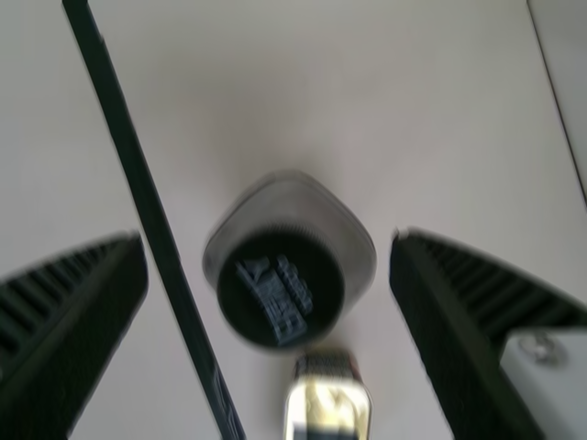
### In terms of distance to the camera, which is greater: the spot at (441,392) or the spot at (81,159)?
The farther one is the spot at (81,159).

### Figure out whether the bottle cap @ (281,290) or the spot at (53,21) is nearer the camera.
The bottle cap @ (281,290) sits closer.

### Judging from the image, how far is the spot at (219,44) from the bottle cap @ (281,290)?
About 224 millimeters.

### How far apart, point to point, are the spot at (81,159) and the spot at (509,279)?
I get 293 millimeters.

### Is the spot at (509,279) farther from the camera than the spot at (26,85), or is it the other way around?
The spot at (26,85), it's more distant.

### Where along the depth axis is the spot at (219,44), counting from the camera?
The depth is 266 millimeters.

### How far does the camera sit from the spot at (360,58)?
That's 263 millimeters.

